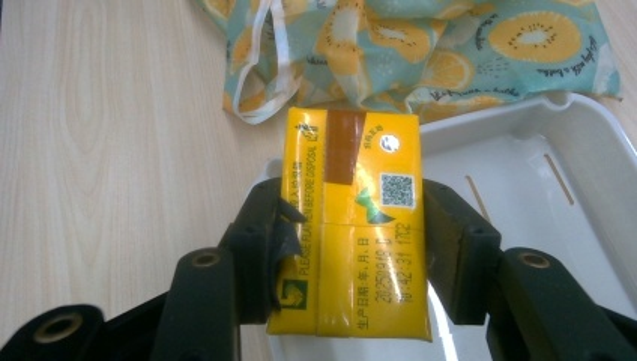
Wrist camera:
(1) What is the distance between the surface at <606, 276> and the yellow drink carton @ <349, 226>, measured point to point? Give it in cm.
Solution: 19.6
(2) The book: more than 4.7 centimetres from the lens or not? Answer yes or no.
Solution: No book visible.
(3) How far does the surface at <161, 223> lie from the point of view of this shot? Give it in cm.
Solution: 20.4
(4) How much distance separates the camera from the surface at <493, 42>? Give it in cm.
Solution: 20.1
